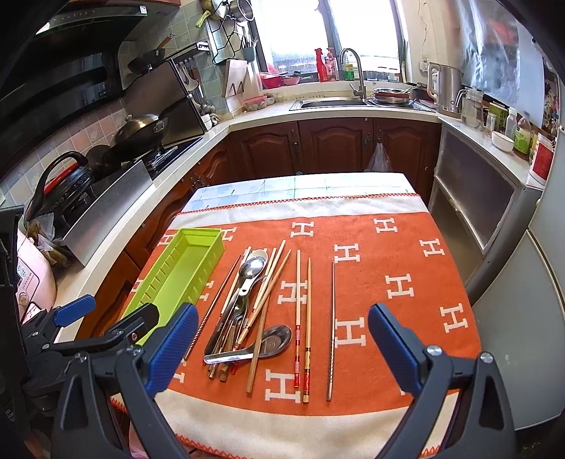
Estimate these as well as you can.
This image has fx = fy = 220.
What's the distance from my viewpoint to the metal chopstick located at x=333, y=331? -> around 28 cm
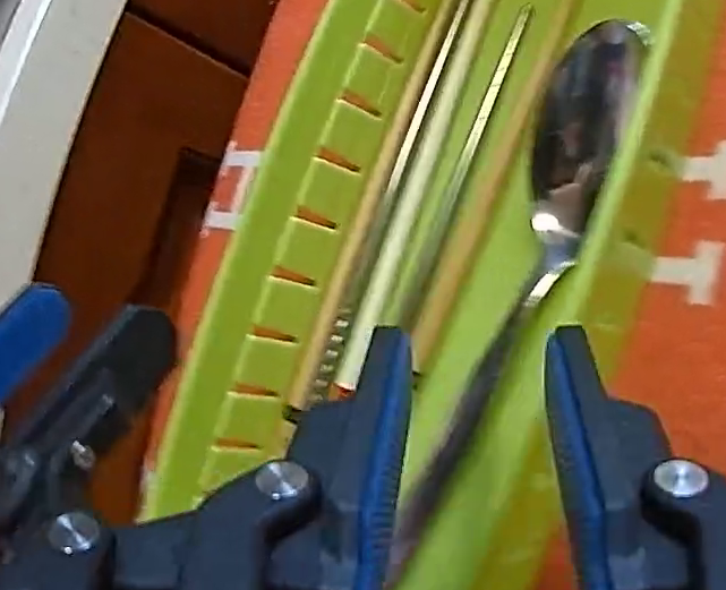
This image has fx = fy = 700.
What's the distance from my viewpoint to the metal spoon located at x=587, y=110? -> around 16 cm
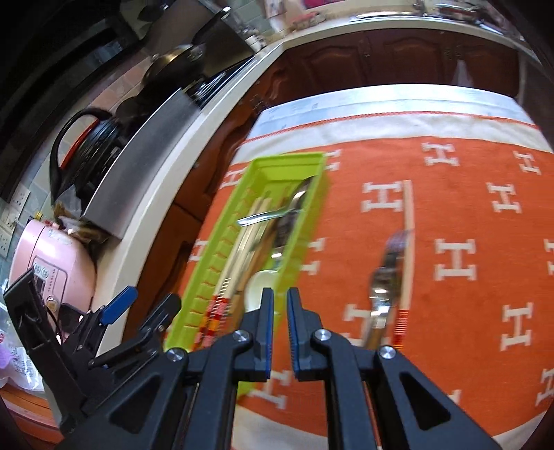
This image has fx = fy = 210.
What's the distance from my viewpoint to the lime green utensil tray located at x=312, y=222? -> around 24 cm
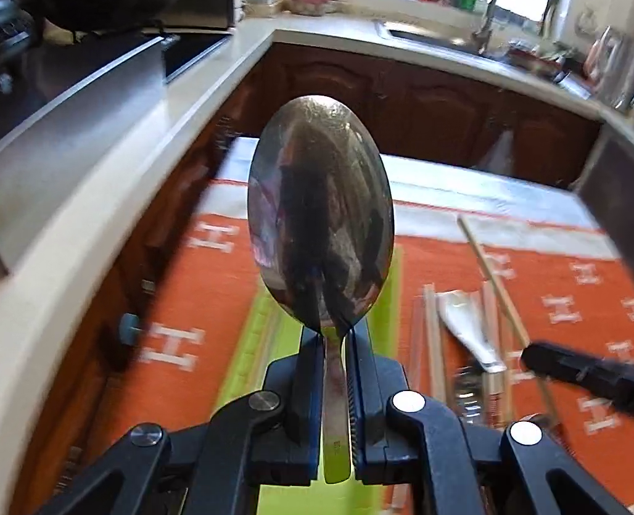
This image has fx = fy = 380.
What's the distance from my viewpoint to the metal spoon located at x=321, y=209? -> around 9 cm
